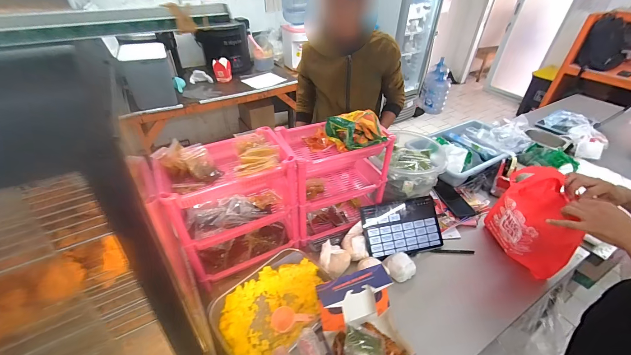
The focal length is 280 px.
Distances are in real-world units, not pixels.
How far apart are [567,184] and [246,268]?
2.899 ft

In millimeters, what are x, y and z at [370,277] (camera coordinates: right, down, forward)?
(127, 232, 640)

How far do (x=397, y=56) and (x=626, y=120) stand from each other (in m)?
1.405

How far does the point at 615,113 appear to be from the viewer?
154.6 cm

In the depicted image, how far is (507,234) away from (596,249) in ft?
0.976

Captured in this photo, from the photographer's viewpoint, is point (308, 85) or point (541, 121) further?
point (541, 121)

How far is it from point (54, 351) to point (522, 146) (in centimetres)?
158.8

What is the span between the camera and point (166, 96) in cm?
182.3

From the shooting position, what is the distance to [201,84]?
2.186m

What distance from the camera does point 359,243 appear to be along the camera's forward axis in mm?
822

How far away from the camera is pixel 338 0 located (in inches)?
39.13

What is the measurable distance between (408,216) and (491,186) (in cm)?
47.2

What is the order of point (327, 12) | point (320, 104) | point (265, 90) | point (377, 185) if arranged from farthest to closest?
point (265, 90), point (320, 104), point (327, 12), point (377, 185)

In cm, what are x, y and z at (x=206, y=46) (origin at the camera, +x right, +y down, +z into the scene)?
(-86.2, -103.7, 218.4)

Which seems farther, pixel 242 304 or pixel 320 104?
pixel 320 104

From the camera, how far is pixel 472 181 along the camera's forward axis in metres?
1.061

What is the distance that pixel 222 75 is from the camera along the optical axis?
7.121 ft

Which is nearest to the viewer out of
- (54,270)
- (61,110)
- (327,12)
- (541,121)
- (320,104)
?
(61,110)

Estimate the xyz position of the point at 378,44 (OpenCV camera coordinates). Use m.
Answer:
(0.247, -0.518, 1.079)

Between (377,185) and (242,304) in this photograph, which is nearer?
(242,304)

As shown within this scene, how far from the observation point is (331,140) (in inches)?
32.07

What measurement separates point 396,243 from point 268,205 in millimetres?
414

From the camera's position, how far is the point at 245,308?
704 mm
